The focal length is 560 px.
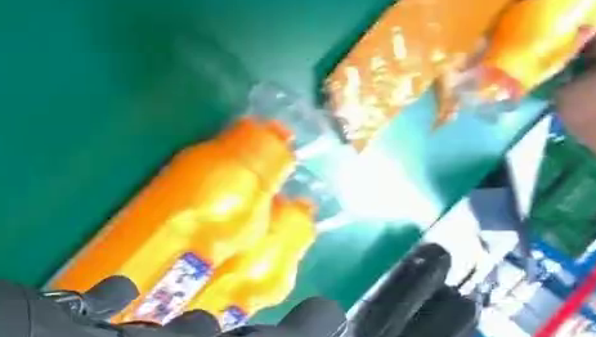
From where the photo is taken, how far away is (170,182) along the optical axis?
0.322 metres

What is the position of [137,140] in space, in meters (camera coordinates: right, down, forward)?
(-0.096, -0.017, 0.323)

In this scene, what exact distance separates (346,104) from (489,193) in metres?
0.444

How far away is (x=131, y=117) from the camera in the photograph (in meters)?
0.311

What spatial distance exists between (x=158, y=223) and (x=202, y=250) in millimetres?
34

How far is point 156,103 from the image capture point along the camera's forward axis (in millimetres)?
318

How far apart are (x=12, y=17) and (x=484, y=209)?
0.766 meters

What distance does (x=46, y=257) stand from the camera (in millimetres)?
324

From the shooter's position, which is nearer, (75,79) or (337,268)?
(75,79)

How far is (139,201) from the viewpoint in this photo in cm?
32.4

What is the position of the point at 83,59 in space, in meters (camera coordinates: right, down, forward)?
(-0.108, -0.055, 0.267)

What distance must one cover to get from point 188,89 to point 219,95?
0.027 meters

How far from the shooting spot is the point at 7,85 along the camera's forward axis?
0.245m

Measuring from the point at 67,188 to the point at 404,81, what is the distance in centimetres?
29.8

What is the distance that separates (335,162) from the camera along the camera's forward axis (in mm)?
501

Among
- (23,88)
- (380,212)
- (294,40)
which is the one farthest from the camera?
(380,212)

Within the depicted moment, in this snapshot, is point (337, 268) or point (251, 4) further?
point (337, 268)

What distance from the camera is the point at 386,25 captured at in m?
0.427

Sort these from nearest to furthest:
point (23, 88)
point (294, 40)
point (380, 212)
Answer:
point (23, 88) → point (294, 40) → point (380, 212)

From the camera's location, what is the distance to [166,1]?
285mm

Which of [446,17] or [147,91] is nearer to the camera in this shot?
[147,91]

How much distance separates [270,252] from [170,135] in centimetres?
12.0

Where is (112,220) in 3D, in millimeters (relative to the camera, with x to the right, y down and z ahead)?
(-119, 33, 342)
